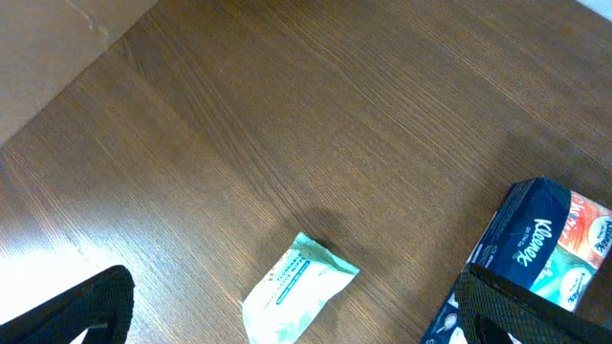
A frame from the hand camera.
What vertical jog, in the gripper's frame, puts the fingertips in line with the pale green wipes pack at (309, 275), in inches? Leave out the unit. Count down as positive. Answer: 6
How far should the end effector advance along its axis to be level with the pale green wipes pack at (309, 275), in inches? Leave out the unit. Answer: 6
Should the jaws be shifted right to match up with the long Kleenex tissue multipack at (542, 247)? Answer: Yes.
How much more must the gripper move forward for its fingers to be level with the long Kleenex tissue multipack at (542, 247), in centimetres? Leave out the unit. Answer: 13
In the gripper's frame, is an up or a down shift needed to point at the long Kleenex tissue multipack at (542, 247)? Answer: down
